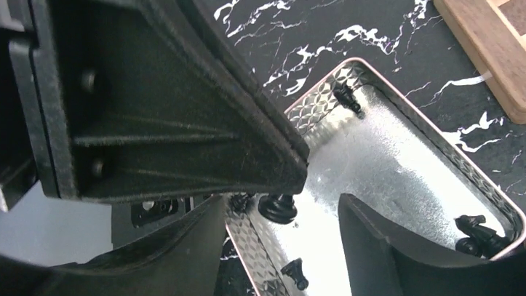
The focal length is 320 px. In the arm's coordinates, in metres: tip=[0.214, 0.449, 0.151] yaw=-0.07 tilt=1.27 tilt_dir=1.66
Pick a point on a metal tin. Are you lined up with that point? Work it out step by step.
Metal tin: pixel (385, 158)
Going straight down, the gripper lands at: (282, 199)
Gap right in the image ≈ 0.032 m
Gap up in the image ≈ 0.056 m
Image right, in the arm's axes = (cos(yaw), sin(yaw)) = (cos(-0.07), sin(-0.07)) = (0.998, -0.070)
Image up, in the arm's axes = (-sin(yaw), cos(yaw)) = (0.070, 0.998)
Move = gap right × image right + gap up × image up = 0.032 × (0.998, -0.070) + 0.056 × (0.070, 0.998) = (0.036, 0.054) m
Goal = tip + move = (0.214, 0.449) + (0.036, 0.054) = (0.250, 0.503) m
Length of the move = √(0.036² + 0.054²) = 0.065 m
Lined up (within 0.02 m)? 0.065 ≥ 0.02, so no
